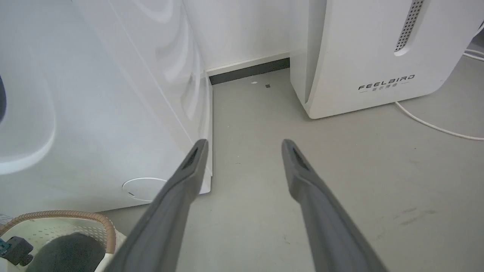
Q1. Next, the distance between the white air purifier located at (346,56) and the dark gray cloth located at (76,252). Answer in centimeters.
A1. 66.1 cm.

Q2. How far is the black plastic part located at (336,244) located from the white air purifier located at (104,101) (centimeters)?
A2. 27.3 cm.

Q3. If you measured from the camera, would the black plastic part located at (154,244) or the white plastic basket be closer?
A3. The black plastic part.

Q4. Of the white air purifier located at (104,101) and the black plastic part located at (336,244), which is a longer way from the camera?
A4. The white air purifier.

